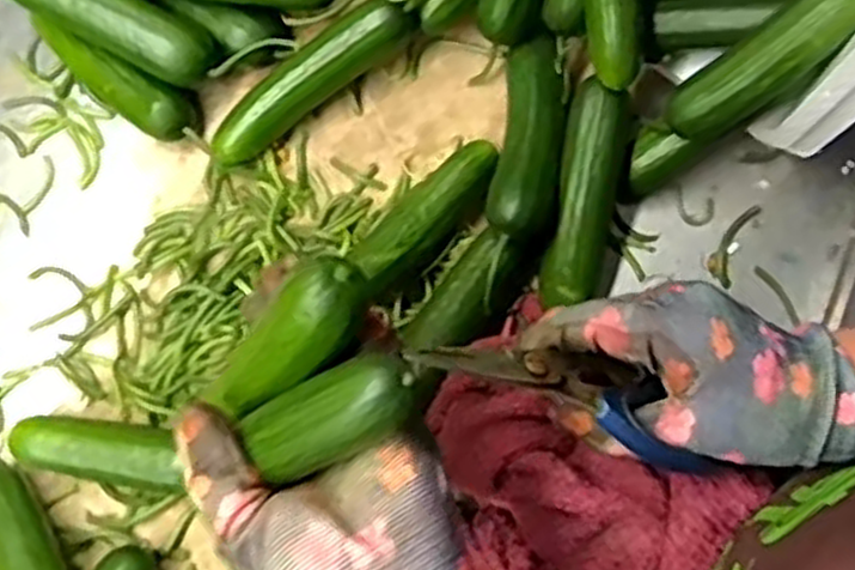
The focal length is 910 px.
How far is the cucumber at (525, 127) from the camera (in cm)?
48.7
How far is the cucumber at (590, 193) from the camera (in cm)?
49.3
